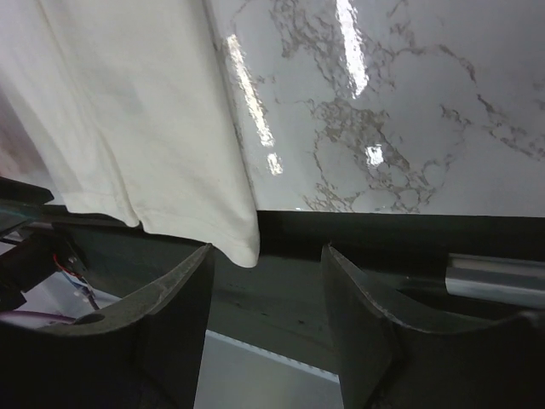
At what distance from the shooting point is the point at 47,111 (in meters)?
0.28

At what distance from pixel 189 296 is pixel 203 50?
12.1cm

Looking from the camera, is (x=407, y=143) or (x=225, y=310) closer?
(x=407, y=143)

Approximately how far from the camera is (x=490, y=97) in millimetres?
113

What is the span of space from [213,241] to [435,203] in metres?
0.16

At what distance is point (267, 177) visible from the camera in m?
0.19

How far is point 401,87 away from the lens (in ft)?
0.41

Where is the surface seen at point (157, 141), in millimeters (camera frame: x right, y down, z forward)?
(-77, -43, 226)

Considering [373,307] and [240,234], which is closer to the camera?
[373,307]

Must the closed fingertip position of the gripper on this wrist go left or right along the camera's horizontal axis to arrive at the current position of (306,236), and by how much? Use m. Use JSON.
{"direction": "right", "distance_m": 0.024}

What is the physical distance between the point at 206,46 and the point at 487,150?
5.17 inches

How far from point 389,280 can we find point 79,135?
0.27 metres

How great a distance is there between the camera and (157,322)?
75mm

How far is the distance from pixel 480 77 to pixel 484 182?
0.04 metres

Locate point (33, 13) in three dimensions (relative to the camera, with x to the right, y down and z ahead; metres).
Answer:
(-0.158, -0.128, 0.220)

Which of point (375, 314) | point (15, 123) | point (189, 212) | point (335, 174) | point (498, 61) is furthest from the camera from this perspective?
point (15, 123)

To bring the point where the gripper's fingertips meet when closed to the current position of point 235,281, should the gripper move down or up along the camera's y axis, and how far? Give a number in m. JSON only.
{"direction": "down", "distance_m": 0.041}

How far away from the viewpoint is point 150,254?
1.081 feet

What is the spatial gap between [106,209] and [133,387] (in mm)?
295

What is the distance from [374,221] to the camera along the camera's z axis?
0.575 feet

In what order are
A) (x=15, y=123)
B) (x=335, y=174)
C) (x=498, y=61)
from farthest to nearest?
(x=15, y=123)
(x=335, y=174)
(x=498, y=61)

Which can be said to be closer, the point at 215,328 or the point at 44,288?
the point at 215,328

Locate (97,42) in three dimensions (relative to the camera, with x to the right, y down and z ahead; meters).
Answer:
(-0.106, -0.100, 0.202)

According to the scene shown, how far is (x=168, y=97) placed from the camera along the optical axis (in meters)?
0.20

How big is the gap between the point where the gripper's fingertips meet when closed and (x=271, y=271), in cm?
8.9

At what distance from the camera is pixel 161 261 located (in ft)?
1.06

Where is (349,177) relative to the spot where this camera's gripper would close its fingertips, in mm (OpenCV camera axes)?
(40, -34, 12)
